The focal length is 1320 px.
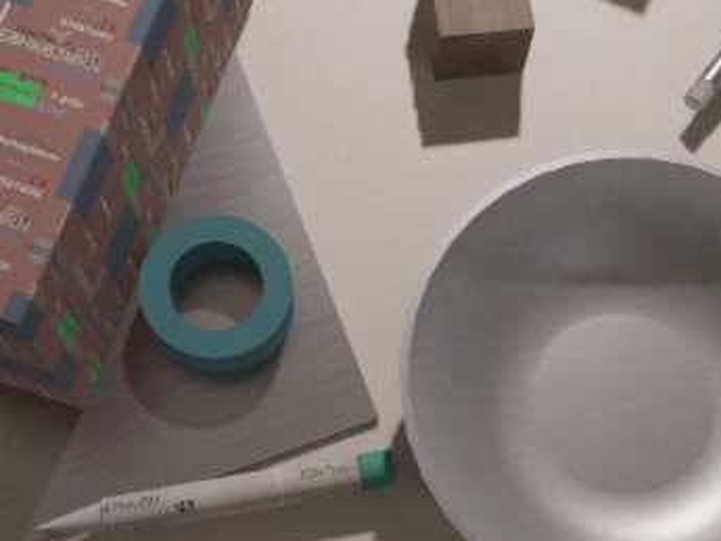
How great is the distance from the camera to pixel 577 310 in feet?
1.566

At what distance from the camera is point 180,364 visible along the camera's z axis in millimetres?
470

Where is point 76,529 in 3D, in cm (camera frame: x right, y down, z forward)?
(-9.3, 8.6, 44.1)

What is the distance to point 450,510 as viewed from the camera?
41.5cm

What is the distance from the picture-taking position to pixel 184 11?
0.436 meters

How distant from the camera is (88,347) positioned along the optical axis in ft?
1.467

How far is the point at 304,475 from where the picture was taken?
0.444m

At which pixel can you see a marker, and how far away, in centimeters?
(230,496), 44.2 centimeters

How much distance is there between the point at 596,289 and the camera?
0.480m

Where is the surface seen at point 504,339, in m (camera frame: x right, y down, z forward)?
(0.052, 0.025, 0.471)

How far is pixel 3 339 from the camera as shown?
39.7cm
